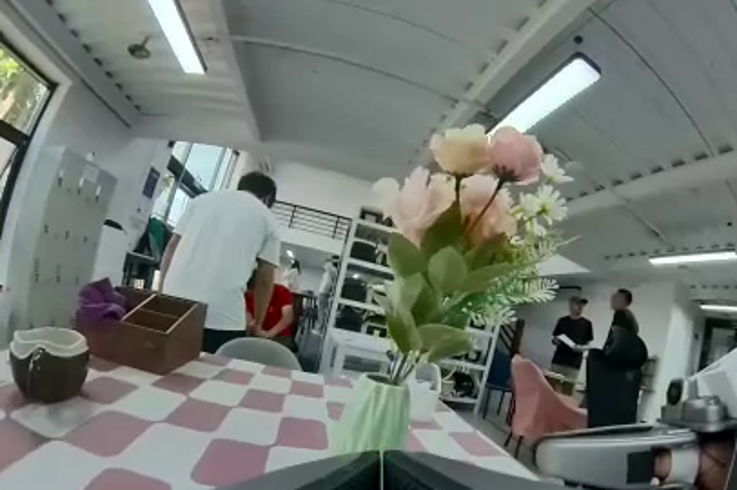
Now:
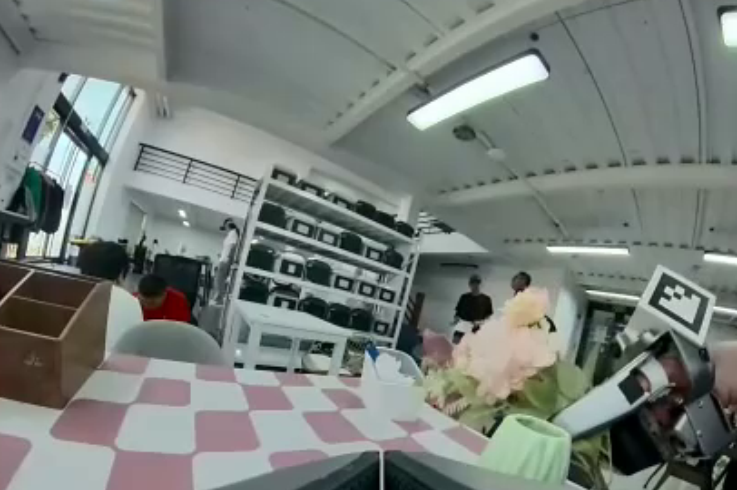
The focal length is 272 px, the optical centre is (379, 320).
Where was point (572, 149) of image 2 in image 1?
[653, 148]
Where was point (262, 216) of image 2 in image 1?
[353, 253]
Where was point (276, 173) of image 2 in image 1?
[364, 213]
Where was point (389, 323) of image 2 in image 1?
[481, 351]
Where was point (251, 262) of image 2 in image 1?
[345, 294]
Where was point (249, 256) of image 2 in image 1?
[343, 289]
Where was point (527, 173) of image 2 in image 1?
[613, 181]
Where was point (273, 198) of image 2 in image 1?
[362, 236]
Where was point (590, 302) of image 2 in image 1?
[708, 319]
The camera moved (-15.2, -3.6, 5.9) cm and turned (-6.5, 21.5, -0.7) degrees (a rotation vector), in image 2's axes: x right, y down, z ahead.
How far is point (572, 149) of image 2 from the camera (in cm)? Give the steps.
In image 1: (653, 148)
Lens distortion: too large to triangulate
Depth ≈ 206.4 cm
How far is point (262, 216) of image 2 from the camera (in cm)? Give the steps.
In image 1: (353, 253)
Lens distortion: too large to triangulate
Depth ≈ 235.0 cm
